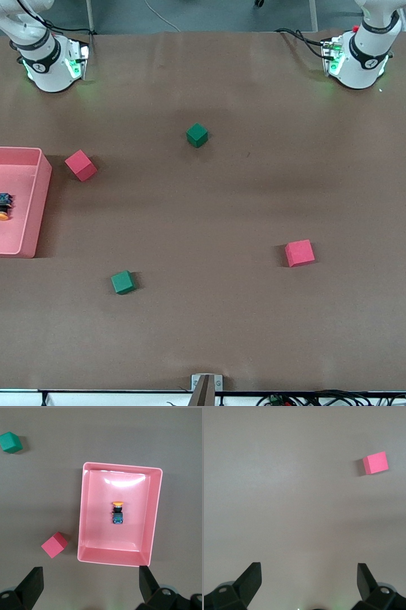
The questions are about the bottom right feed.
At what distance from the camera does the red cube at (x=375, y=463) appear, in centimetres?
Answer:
51.3 cm
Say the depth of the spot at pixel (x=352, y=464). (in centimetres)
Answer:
57.8 cm
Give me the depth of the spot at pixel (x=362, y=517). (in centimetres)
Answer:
60.5 cm
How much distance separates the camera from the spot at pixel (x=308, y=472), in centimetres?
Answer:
59.7 cm
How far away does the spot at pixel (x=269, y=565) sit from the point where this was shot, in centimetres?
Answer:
67.1 cm
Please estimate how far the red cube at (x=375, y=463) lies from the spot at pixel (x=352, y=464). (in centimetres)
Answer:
8.9 cm
